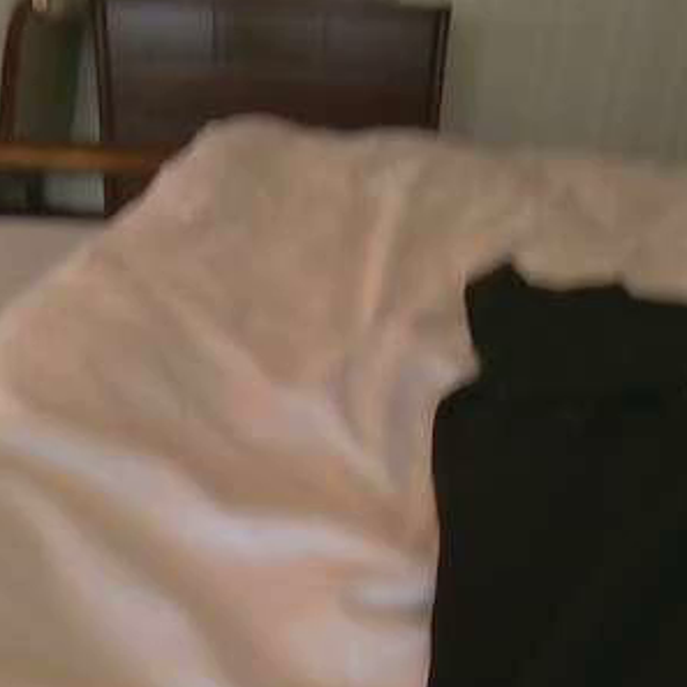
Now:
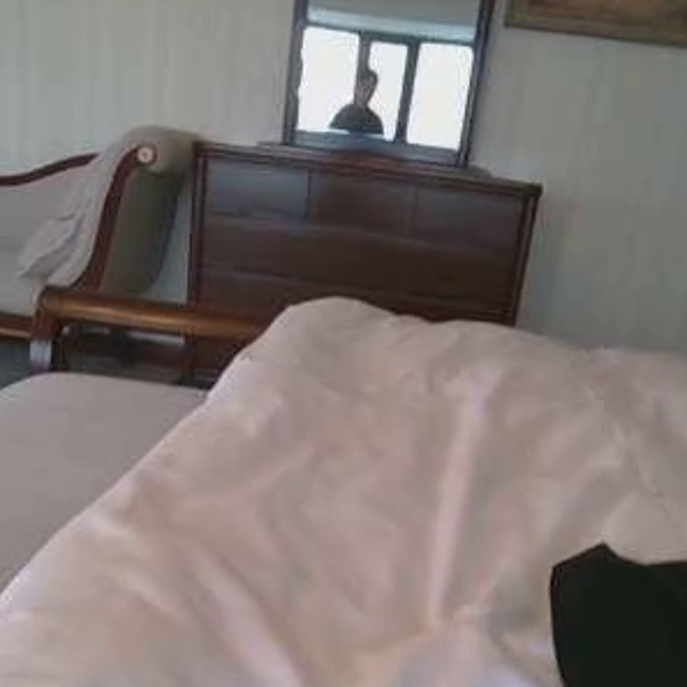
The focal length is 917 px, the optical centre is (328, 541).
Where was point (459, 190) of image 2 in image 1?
[368, 17]
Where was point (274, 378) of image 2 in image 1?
[200, 177]
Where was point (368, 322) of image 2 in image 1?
[285, 133]
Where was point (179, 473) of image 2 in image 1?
[126, 243]
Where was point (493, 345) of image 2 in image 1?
[411, 147]
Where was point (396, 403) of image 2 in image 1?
[321, 196]
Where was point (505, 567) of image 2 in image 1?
[427, 297]
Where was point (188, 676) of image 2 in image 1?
[161, 361]
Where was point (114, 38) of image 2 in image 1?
out of view
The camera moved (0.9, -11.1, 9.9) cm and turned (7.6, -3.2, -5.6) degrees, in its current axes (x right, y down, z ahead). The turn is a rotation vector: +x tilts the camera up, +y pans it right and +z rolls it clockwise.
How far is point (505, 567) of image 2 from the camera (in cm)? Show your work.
In image 1: (427, 297)
Lens distortion: small
Corrected for the turn = (427, 297) rotated by (-7.6, 3.2, 5.6) degrees = (493, 435)
Disparity in y = 435 - 567 = -132 px
Pixels from centre = 435 - 541 = -106 px
Depth = (focal length * move down - pixels from centre * move ahead) / disparity = (917 * (-11.1) - (-106) * 9.9) / (-132) = (-10178.7 - (-1049.4)) / (-132) = -9129.3 / (-132) = 69.2 cm
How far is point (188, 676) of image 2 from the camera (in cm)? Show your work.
In image 1: (161, 361)
Lens distortion: small
Corrected for the turn = (161, 361) rotated by (-7.6, 3.2, 5.6) degrees = (228, 473)
Disparity in y = 473 - 676 = -203 px
Pixels from centre = 473 - 541 = -68 px
Depth = (focal length * move down - pixels from centre * move ahead) / disparity = (917 * (-11.1) - (-68) * 9.9) / (-203) = (-10178.7 - (-673.2)) / (-203) = -9505.5 / (-203) = 46.8 cm
